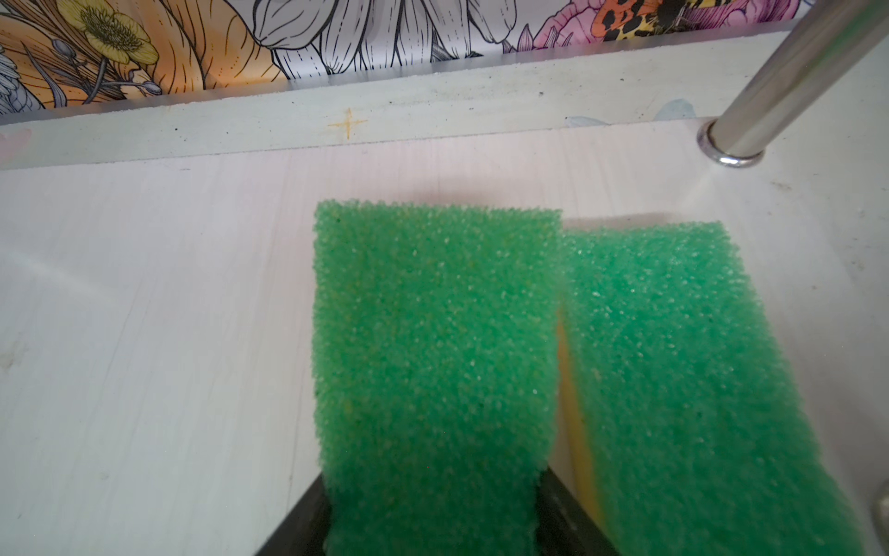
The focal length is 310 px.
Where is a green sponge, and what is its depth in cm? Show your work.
Location: (714, 481)
Edges: (585, 419), (791, 378)
Size in pixels = sqrt((791 - 585)^2 + (419 - 378)^2) = 210 px
True size ≈ 6.7 cm
Depth = focal length * true size / size in pixels = 310 * 6.7 / 210 = 9.9 cm
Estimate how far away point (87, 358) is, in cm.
13.9
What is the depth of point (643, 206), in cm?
15.1
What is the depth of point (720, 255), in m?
0.116
